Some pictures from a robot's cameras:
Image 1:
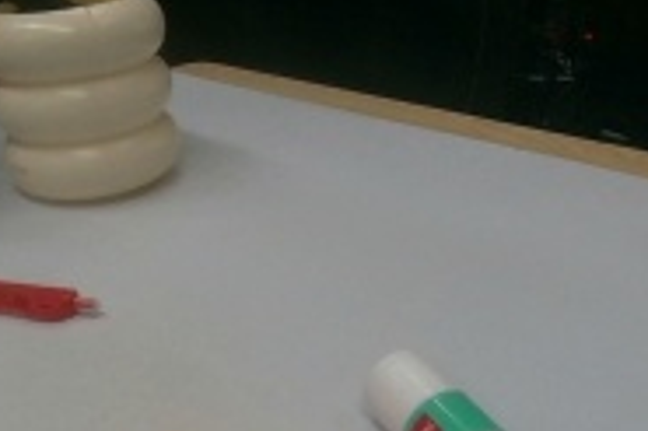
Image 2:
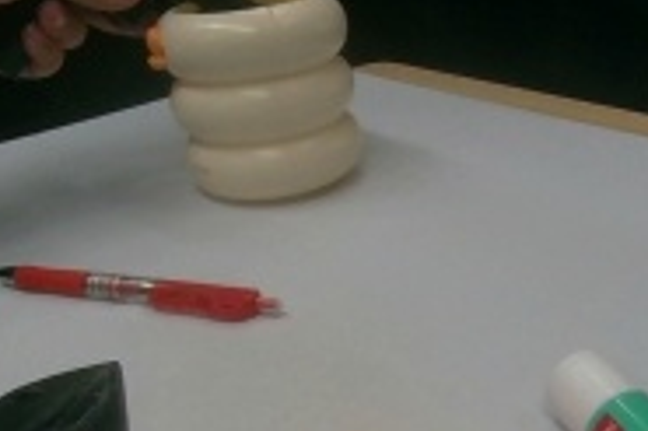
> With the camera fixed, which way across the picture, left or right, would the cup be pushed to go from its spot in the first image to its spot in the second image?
right
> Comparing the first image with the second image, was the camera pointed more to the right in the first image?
yes
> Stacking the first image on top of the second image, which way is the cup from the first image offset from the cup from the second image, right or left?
left
